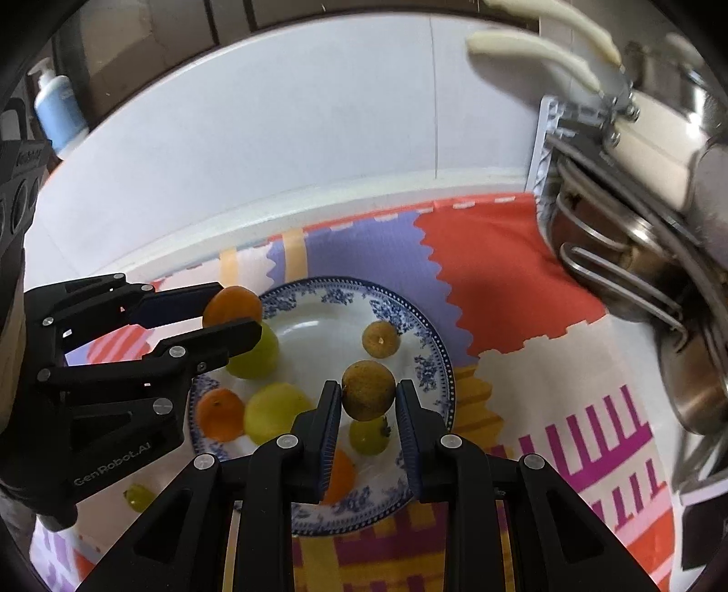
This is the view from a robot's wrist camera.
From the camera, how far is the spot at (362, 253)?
291 mm
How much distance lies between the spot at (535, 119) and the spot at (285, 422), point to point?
399 mm
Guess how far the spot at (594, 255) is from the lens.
171 mm
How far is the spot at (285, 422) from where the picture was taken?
158 mm
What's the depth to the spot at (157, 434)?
61 mm
